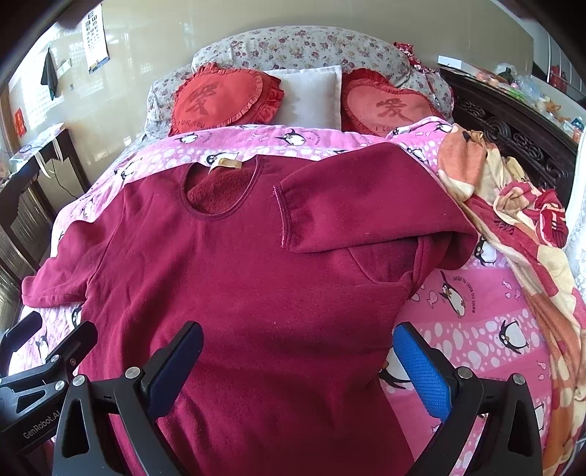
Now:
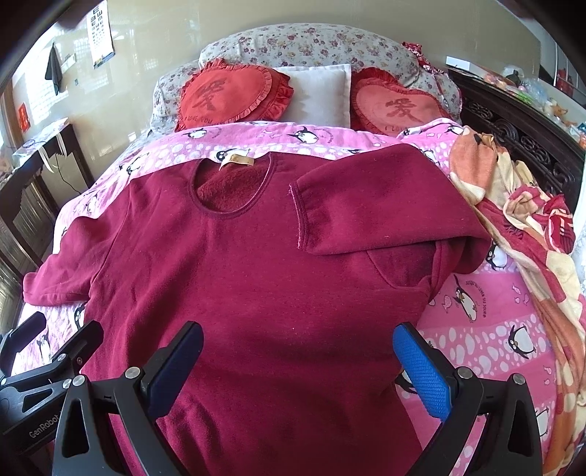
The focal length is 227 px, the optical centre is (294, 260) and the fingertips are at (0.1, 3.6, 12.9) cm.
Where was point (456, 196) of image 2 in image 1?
[438, 192]
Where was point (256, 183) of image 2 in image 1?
[243, 185]
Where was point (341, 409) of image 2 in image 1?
[325, 402]
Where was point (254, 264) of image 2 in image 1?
[240, 263]
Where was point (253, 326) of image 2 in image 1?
[238, 320]
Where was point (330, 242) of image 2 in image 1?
[312, 240]
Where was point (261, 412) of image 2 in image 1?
[248, 405]
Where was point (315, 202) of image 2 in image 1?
[298, 202]
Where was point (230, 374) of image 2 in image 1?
[218, 367]
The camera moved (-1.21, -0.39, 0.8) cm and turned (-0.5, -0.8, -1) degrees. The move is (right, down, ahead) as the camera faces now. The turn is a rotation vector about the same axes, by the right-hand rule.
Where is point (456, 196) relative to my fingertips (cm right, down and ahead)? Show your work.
Match in image 1: (438, 192)
Lens distortion: too large to triangulate
Depth by eye ≈ 17.3 cm
Right of the camera ≈ 15.8 cm
Down from the camera ≈ -6.2 cm
Offset = (right, down, depth) - fingertips = (15.8, -6.2, 17.3) - (0.1, 3.6, 12.9) = (15.7, -9.8, 4.4) cm
Is that point where the fingertips would close? no
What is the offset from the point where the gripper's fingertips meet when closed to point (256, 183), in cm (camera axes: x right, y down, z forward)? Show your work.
Match in image 1: (243, 185)
Lens distortion: small
With the camera's turn undone = (243, 185) rotated by (0.5, 0.8, 1) degrees = (248, 182)
Shift in x = 248 - 256 = -8 px, too small to triangulate
Depth by eye ≈ 24.3 cm
Right of the camera ≈ -4.3 cm
Down from the camera ≈ -8.7 cm
Offset = (right, down, depth) - fingertips = (-4.3, -8.7, 24.3) - (0.1, 3.6, 12.9) = (-4.4, -12.3, 11.4) cm
Is that point where the fingertips would close? no
